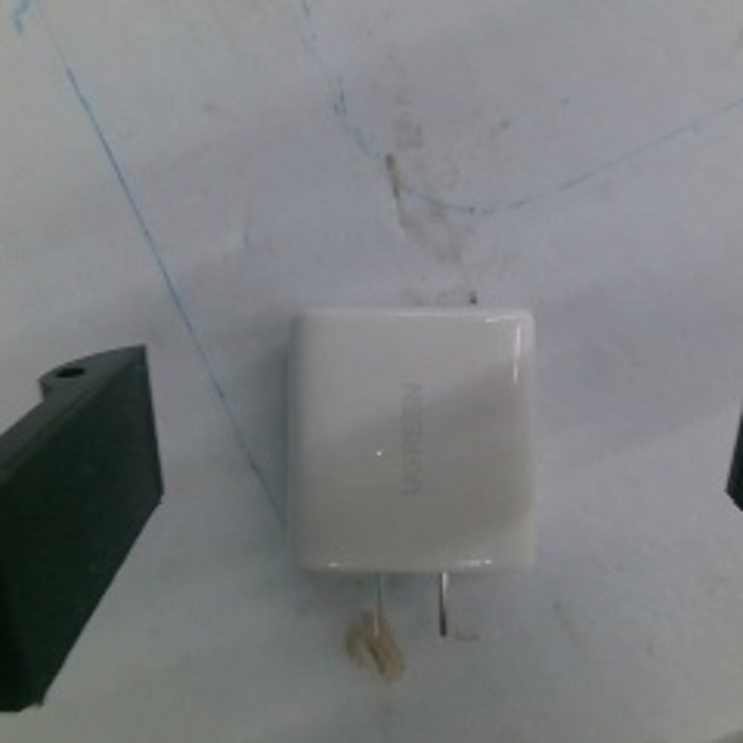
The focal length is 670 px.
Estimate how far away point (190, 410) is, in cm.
15.1
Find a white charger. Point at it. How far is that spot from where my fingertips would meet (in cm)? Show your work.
Where the fingertips would meet: pixel (441, 416), depth ≈ 11.4 cm
White charger: pixel (410, 379), depth ≈ 12.2 cm
Forward = object depth - fingertip depth = 12.2 - 11.4 = 0.8 cm
Right of the fingertips ≈ -0.5 cm
Down from the fingertips ≈ -0.6 cm
Total distance = √(forward² + right² + down²) = √(0.8² + (-0.5)² + (-0.6)²) = 1.1 cm
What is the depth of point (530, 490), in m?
0.12
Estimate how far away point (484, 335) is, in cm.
12.3
